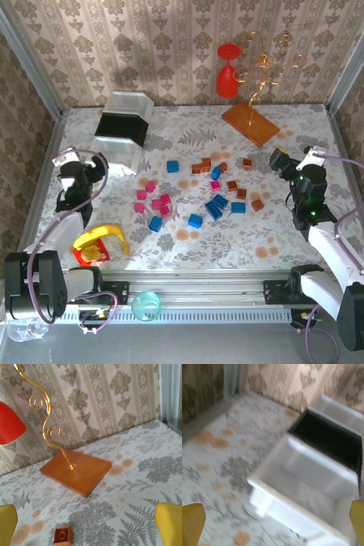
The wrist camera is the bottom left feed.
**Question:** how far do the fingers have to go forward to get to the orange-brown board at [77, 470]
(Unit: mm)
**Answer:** 303 millimetres.

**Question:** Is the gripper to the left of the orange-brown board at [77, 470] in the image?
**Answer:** No.

